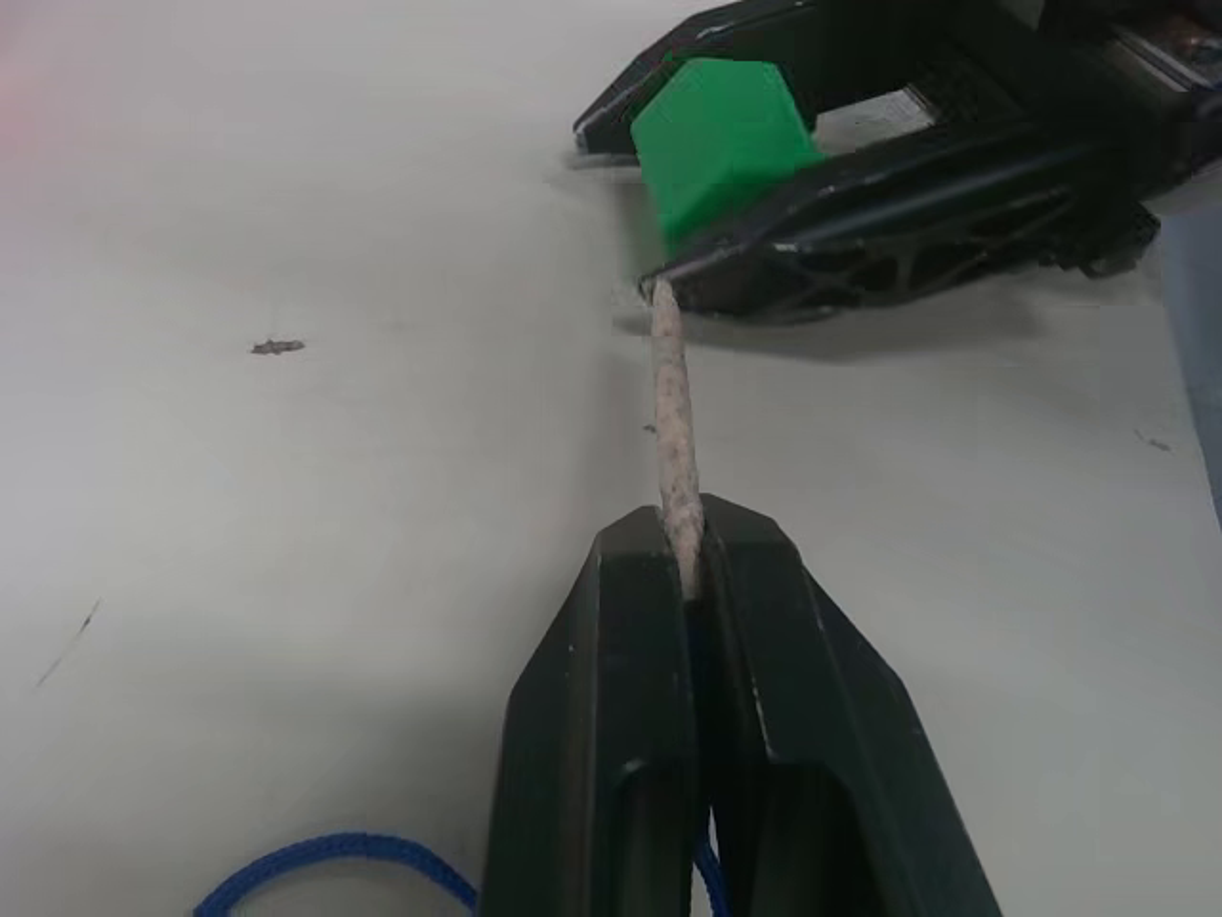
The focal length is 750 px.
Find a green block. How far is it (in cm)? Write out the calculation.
Position in the image: (722, 134)
Edge pixels: (644, 176), (787, 91)
Apparent size = sqrt((787 - 644)^2 + (176 - 91)^2) = 166 px
Physical size ≈ 2.9 cm
Distance from the camera = focal length * physical size / apparent size = 750 * 2.9 / 166 = 13.1 cm
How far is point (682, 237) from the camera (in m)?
0.13
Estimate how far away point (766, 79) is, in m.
0.13
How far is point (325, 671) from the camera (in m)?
0.10
